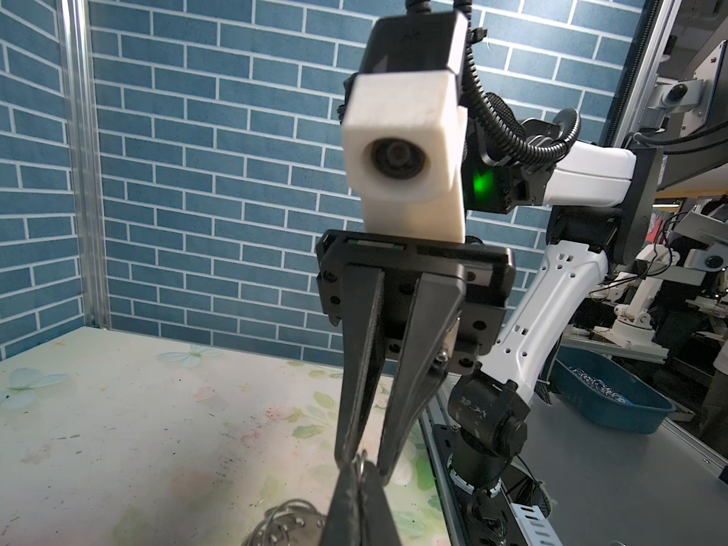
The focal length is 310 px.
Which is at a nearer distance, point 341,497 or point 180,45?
point 341,497

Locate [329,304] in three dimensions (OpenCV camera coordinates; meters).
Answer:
(-0.019, 0.017, 0.169)

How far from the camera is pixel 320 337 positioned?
0.68 m

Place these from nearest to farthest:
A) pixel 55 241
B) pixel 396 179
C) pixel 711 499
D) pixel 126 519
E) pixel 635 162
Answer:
pixel 396 179 → pixel 126 519 → pixel 635 162 → pixel 711 499 → pixel 55 241

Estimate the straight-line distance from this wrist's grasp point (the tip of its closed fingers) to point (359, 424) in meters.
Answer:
0.03

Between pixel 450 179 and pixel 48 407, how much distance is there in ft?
1.93

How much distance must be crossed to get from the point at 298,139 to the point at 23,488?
58.7 cm

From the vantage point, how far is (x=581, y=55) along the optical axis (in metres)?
0.57

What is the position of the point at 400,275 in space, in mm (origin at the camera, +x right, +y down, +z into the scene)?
(17, 2, 145)

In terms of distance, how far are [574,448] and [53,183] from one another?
1.05 m

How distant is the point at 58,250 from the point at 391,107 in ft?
2.56

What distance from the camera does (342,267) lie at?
153mm

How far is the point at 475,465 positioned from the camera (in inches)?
14.56

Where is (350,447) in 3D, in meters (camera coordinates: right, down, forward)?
(-0.005, 0.065, 0.119)

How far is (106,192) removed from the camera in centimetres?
62.5

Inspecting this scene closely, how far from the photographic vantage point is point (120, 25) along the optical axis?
1.873 feet

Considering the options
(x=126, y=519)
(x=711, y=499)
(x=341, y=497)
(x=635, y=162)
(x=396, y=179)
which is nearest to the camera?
(x=341, y=497)

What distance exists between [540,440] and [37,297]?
94.5 cm

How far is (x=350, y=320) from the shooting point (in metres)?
0.14

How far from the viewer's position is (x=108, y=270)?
0.65 meters

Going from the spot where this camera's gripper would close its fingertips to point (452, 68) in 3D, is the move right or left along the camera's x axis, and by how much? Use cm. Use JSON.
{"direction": "right", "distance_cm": 2.6}

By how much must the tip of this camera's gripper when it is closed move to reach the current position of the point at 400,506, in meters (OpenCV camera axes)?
(0.047, 0.213, 0.270)

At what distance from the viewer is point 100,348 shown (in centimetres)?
55.6

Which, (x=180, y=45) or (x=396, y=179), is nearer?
(x=396, y=179)

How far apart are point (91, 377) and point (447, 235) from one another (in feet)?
1.98

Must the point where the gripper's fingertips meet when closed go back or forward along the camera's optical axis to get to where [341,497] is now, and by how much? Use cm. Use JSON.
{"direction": "back", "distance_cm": 1.8}

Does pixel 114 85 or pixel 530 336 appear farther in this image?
pixel 114 85
